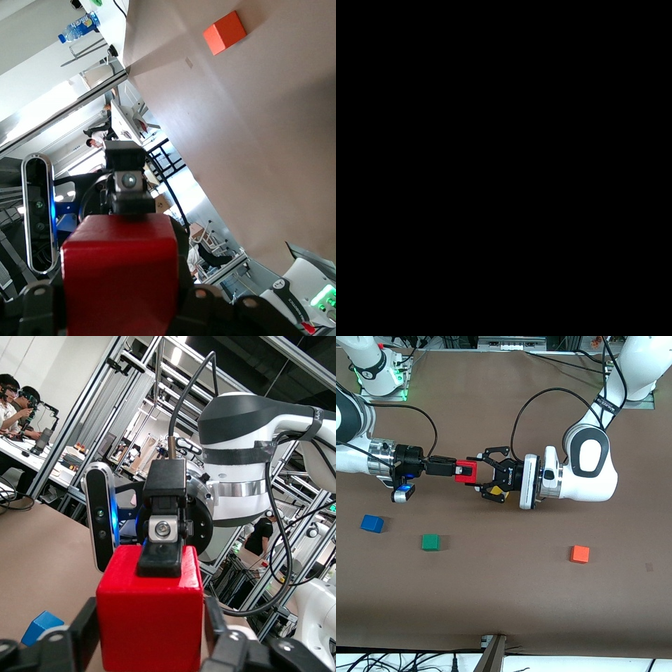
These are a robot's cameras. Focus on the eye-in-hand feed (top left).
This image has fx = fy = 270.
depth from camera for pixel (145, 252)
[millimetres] Close to 119 millimetres.
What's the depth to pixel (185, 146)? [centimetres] Somewhere near 121.6 centimetres.
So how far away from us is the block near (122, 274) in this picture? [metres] That's 0.117 metres.
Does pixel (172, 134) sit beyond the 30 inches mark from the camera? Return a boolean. True
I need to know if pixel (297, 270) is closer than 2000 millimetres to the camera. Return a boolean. True
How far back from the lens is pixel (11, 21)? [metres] Pixel (11, 21) sits about 2.108 metres away.
